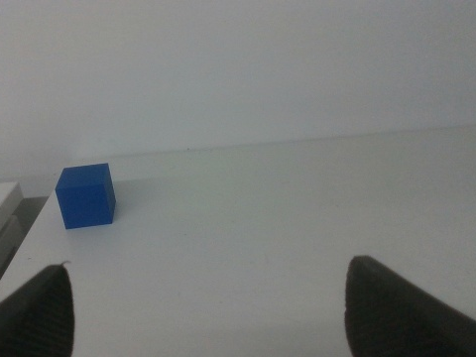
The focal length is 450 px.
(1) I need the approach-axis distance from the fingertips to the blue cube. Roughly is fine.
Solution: 13 inches
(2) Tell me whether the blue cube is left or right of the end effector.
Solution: left
